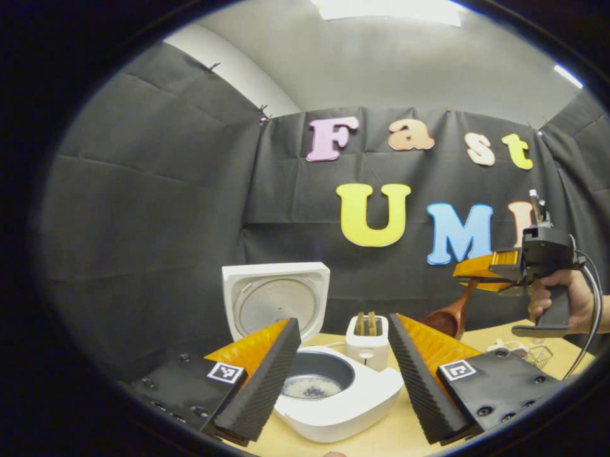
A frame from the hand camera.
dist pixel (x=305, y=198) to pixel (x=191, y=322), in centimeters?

91.3 cm

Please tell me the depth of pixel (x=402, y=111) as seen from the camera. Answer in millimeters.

914 mm

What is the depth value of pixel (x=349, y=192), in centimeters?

95.8 cm

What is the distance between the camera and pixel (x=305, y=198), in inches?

40.9 in

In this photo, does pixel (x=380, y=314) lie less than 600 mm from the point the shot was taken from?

No

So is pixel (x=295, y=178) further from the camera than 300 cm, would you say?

No

